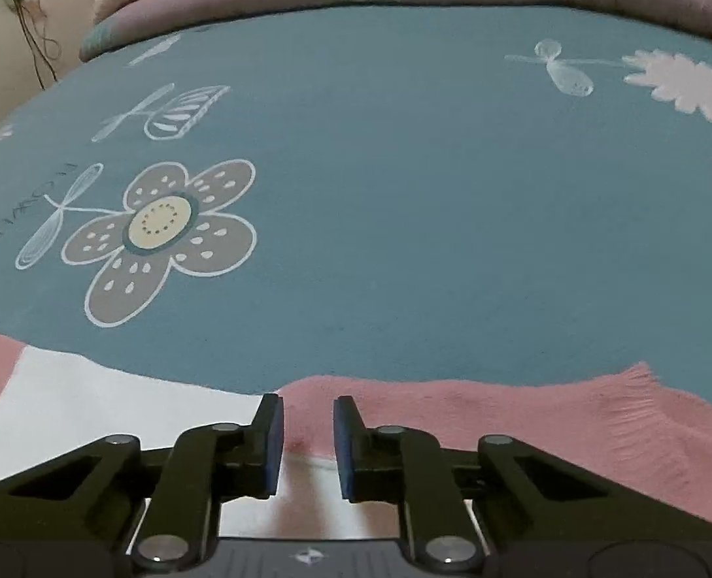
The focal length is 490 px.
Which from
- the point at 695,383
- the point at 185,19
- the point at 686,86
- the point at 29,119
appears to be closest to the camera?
the point at 695,383

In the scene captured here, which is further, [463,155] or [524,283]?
[463,155]

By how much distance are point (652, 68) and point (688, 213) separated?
0.729 ft

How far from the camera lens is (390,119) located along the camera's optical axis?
0.361m

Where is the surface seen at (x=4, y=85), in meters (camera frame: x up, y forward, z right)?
(0.627, 1.091, -1.042)

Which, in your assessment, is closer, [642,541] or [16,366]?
[642,541]

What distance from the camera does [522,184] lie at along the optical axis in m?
0.279

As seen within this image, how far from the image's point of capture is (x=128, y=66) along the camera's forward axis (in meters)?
0.682

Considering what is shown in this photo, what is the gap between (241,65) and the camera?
52.6cm

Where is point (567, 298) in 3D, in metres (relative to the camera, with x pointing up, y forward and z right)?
(-0.004, 0.217, 0.101)

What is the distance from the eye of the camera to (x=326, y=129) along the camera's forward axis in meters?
0.369

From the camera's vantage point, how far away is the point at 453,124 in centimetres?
34.0

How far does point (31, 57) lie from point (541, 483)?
1668 mm

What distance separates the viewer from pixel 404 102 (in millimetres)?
377

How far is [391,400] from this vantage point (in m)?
0.189

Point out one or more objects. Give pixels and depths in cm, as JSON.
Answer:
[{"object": "sweater", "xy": [554, 434], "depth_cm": 16.7}, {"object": "blue bedsheet", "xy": [391, 251], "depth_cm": 26.0}, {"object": "bed sheet", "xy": [423, 238], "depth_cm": 26.2}]

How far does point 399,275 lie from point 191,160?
0.745ft

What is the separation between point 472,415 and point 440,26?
1.581 ft
